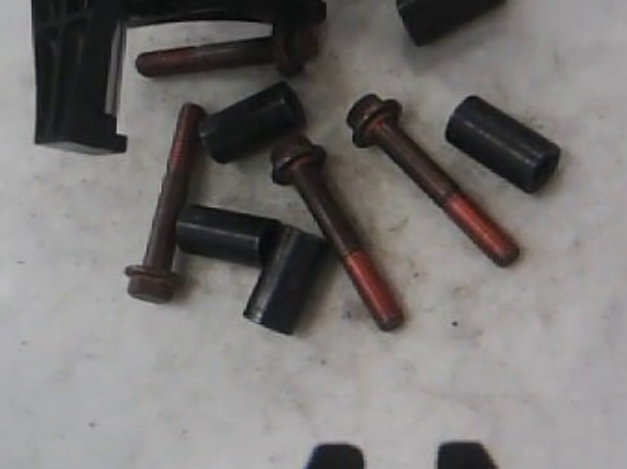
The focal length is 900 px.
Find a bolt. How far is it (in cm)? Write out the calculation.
Position in the image: (371, 119)
Edges: (356, 103), (514, 260)
Apparent span = √((514 − 356)² + (260 − 103)²) = 223 px
True span ≈ 7.4 cm
Depth = focal length × true span ÷ apparent span = 900 × 7.4 ÷ 223 = 29.9 cm
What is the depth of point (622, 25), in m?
0.293
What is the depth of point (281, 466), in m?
0.297
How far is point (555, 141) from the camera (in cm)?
29.2
